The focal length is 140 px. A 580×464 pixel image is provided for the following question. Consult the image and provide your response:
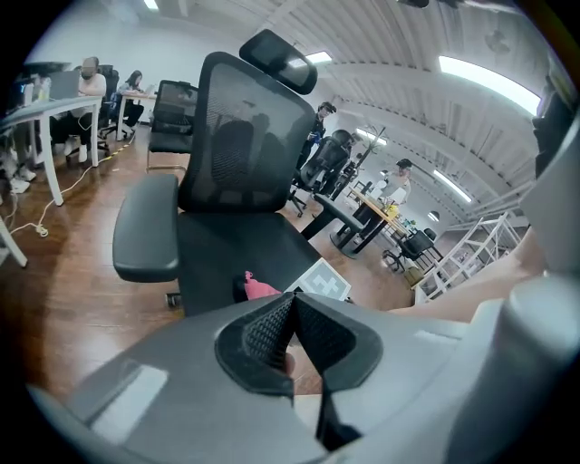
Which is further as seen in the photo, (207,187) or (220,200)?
(220,200)

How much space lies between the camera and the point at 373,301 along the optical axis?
1392 millimetres

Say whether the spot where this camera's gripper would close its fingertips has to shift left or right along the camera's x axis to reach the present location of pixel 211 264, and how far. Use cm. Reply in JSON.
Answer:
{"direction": "left", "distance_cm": 21.4}

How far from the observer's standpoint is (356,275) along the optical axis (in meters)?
1.619

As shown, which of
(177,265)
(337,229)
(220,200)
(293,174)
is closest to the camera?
(177,265)

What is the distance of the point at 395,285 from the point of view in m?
1.934

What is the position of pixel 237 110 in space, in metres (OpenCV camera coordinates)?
(-0.173, -0.392, 0.347)

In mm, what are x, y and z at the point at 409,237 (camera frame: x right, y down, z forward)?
(2762, 191, 2616)

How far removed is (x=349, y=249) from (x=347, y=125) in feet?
14.948

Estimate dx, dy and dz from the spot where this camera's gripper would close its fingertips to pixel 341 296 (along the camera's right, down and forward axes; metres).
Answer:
(0.057, 0.034, 0.051)

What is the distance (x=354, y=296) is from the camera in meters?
1.304

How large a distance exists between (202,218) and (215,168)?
0.180 meters

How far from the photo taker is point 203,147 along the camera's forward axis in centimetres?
34.1

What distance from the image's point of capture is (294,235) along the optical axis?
1.927 feet

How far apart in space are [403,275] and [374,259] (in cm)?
108.9

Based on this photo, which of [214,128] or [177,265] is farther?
[214,128]

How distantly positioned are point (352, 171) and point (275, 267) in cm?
197.8

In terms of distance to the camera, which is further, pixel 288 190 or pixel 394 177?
pixel 394 177

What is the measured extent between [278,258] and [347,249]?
69.18 inches

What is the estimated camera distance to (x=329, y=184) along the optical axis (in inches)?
107.60

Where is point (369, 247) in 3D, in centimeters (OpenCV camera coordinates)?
(158.6, 36.7, 254.1)

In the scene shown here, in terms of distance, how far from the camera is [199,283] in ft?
0.873

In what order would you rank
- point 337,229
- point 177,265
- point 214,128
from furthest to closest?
point 337,229
point 214,128
point 177,265

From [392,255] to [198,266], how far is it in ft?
11.363

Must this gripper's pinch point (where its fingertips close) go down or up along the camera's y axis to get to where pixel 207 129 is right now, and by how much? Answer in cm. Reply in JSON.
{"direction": "up", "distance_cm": 36.0}

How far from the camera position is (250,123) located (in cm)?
39.6

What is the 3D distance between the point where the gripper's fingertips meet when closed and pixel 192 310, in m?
0.255
